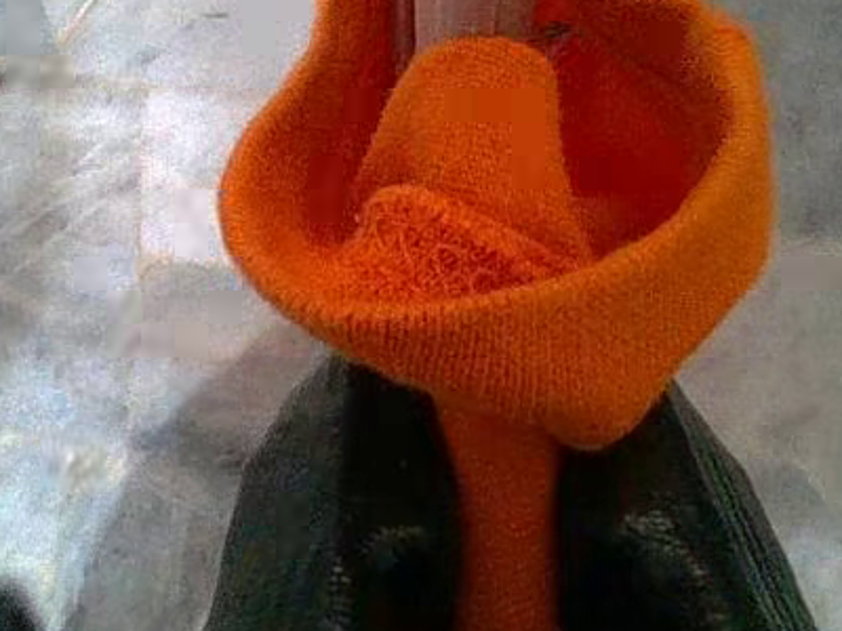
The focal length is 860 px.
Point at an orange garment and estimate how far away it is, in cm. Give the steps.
Location: (514, 230)
Endpoints: (221, 200), (718, 321)
Apparent size = √((718 - 221)² + (321 - 200)²) = 512 px
True size ≈ 4.0 cm
Depth = focal length · true size / apparent size = 860 · 4.0 / 512 = 6.7 cm
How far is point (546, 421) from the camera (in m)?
0.062
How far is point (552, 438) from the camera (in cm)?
6.3
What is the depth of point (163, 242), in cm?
72.4
